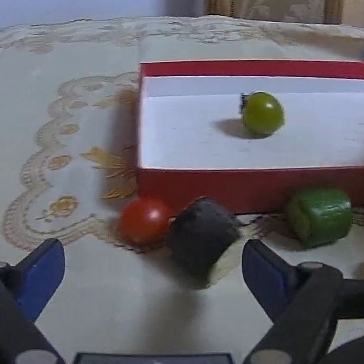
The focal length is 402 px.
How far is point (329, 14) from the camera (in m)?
0.989
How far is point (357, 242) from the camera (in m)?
0.210
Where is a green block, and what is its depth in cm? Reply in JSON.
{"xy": [320, 215], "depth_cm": 19.8}
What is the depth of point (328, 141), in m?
0.307
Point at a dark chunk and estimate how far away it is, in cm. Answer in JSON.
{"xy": [204, 241], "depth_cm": 18.2}
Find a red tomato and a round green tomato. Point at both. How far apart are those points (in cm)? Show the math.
Red tomato: pixel (146, 220), depth ~ 21.0 cm
Round green tomato: pixel (264, 114), depth ~ 30.0 cm
Offset across the image ~ 11.0 cm
Depth offset = 30.0 - 21.0 = 9.0 cm
Straight-line distance = sqrt(offset across the image**2 + depth offset**2) = sqrt(11.0**2 + 9.0**2) = 14.2 cm
